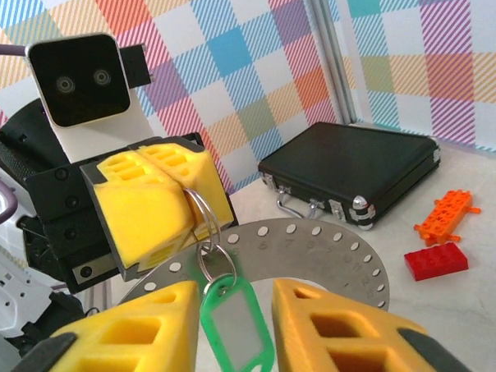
The TCP must translate sideways to align with the red block at (436,259), by 26.1 centimeters right.
The gripper's remaining advance to be level with the red block at (436,259) is 25.2 centimeters.
